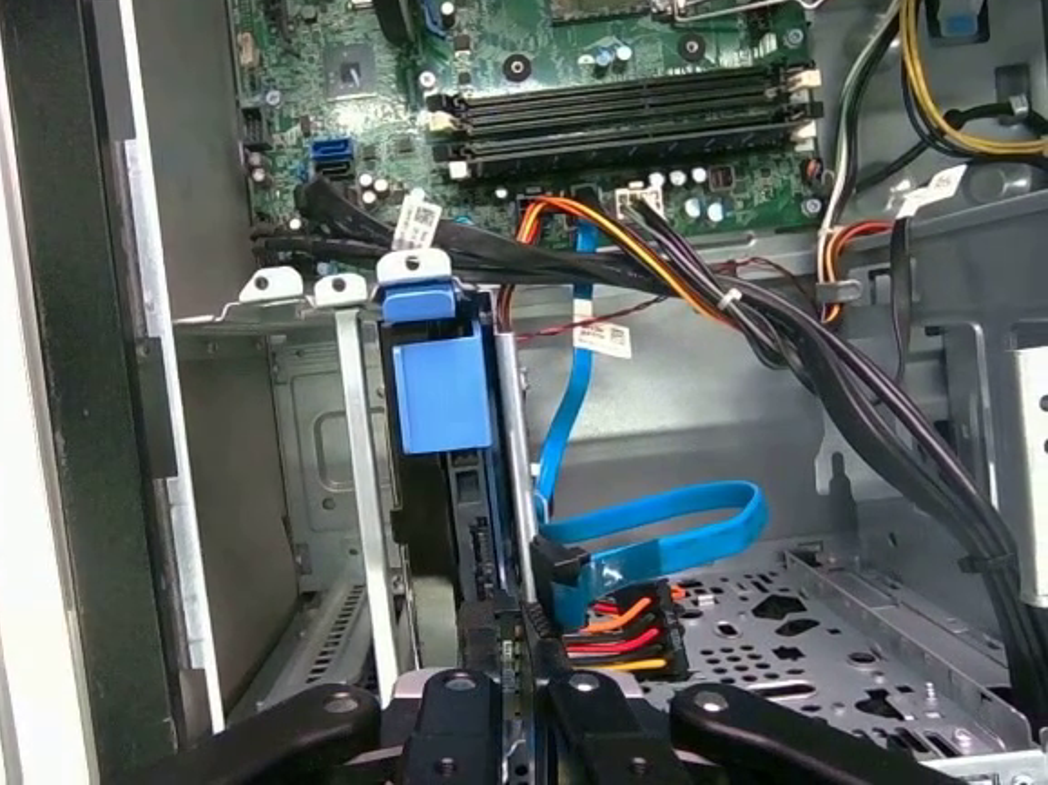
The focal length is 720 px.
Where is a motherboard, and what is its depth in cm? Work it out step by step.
Pixel: (477, 60)
Edges: (238, 75), (815, 75)
Apparent size = 815 − 238 = 577 px
Physical size ≈ 24.2 cm
Distance = focal length × physical size / apparent size = 720 × 24.2 / 577 = 30.2 cm
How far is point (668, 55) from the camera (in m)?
0.307
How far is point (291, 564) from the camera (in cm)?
30.5
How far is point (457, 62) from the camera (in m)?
0.310
